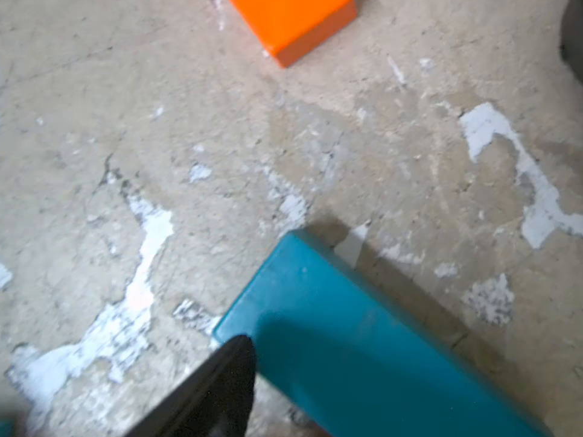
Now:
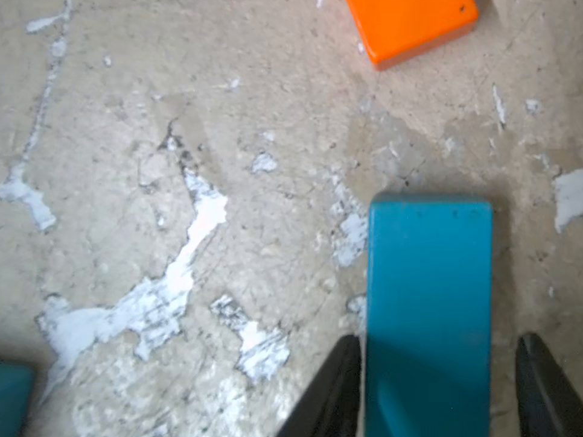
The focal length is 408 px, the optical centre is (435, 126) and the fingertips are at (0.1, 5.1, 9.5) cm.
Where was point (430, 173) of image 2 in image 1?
[350, 143]
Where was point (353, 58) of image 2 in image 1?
[261, 63]
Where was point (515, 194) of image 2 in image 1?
[429, 140]
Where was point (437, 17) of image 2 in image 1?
[316, 5]
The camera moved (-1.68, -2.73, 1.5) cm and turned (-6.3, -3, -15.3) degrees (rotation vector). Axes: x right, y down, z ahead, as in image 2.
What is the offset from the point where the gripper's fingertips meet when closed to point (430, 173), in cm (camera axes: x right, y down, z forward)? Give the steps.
Same point in image 1: (350, 143)
Lens distortion: small
With the camera's turn undone = (350, 143) rotated by (6.3, 3, 15.3) degrees = (376, 79)
Disparity in y = 79 − 173 = -94 px
Pixels from centre = 79 − 126 = -47 px
Depth = (focal length × move down − pixels from centre × move ahead) / disparity = (408 × (-2.73) − (-47) × 1.5) / (-94) = (-1113.84 − (-70.5)) / (-94) = -1043.34 / (-94) = 11.1 cm
Right of the camera = (x − centre x) × depth / focal length = (430 − 435) × 11.1 / 408 = -0.1 cm
Down from the camera = (y − centre y) × depth / focal length = (173 − 126) × 11.1 / 408 = 1.3 cm
From the fingertips = (right, down, depth) − fingertips = (-0.1, 1.3, 11.1) − (0.1, 5.1, 9.5) = (-0.2, -3.8, 1.6) cm
Between the fingers? no
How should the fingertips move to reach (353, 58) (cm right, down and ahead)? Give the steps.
Same point in image 1: (261, 63)
Lens distortion: small
With the camera's turn undone = (261, 63) rotated by (6.3, 3, 15.3) degrees = (310, -23)
Disparity in y = -23 − 58 = -81 px
Pixels from centre = -23 − 126 = -149 px
Depth = (focal length × move down − pixels from centre × move ahead) / disparity = (408 × (-2.73) − (-149) × 1.5) / (-81) = (-1113.84 − (-223.5)) / (-81) = -890.34 / (-81) = 11.0 cm
Right of the camera = (x − centre x) × depth / focal length = (353 − 435) × 11.0 / 408 = -2.2 cm
Down from the camera = (y − centre y) × depth / focal length = (58 − 126) × 11.0 / 408 = -1.8 cm
From the fingertips = (right, down, depth) − fingertips = (-2.2, -1.8, 11.0) − (0.1, 5.1, 9.5) = (-2.3, -6.9, 1.5) cm
Between the fingers? no
